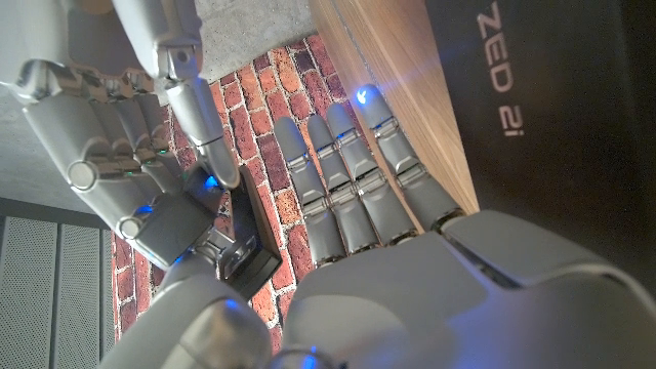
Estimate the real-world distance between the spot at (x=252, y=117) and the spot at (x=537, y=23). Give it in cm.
78 cm
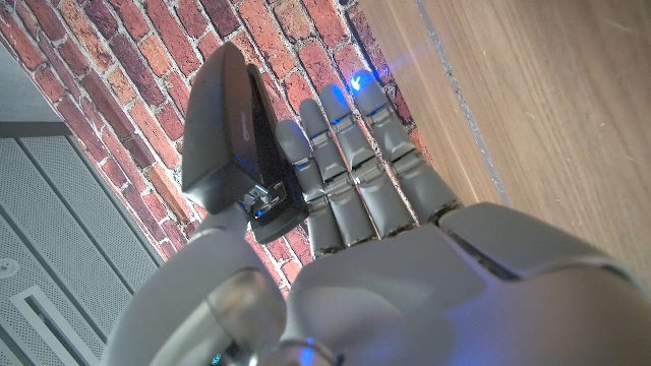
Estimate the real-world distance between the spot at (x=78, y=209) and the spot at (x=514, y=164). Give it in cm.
169 cm
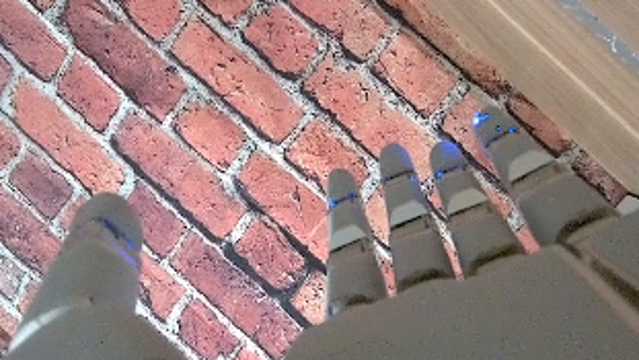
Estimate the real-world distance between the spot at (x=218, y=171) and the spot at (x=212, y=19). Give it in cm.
17 cm
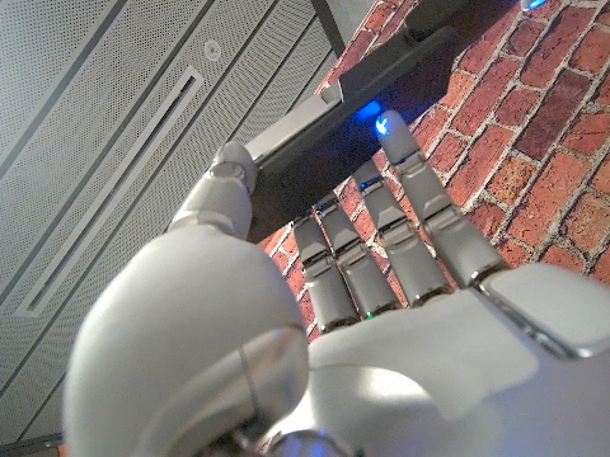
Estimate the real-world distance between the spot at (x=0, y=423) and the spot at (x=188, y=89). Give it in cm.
160 cm
